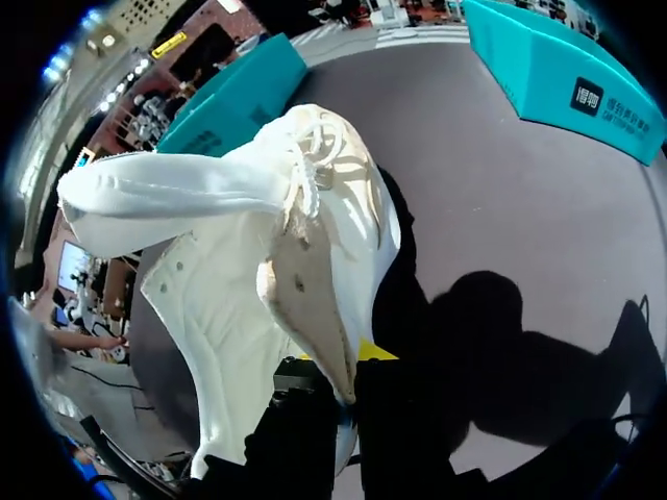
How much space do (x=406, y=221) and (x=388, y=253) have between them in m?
0.07

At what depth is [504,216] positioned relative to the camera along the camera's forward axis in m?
0.17

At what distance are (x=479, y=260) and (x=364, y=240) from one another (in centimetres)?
11.3

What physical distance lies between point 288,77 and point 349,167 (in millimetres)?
421

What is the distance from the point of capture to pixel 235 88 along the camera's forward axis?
0.24 meters

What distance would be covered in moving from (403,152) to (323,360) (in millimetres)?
232

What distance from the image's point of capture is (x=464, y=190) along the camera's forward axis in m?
0.19

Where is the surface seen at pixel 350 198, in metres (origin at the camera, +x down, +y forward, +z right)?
(-0.035, 0.129, 0.001)

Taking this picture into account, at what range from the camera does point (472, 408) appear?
12.8cm

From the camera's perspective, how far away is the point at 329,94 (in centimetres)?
32.7

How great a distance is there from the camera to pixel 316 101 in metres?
0.33

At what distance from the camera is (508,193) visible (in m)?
0.17

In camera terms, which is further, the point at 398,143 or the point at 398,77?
the point at 398,77

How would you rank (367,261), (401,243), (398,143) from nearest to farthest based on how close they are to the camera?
(367,261)
(401,243)
(398,143)

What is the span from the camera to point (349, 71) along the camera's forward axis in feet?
1.12

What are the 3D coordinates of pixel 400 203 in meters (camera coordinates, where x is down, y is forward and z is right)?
(-0.052, 0.209, 0.052)

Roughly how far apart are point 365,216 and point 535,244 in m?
0.16

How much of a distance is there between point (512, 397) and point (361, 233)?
18.6cm

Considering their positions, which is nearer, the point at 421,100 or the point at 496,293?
the point at 496,293

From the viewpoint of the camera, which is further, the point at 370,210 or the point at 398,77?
the point at 398,77

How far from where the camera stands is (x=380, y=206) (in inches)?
5.47

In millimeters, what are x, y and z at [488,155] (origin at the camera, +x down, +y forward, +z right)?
(-110, 187, 153)

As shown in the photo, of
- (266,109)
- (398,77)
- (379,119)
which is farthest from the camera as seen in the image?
(266,109)
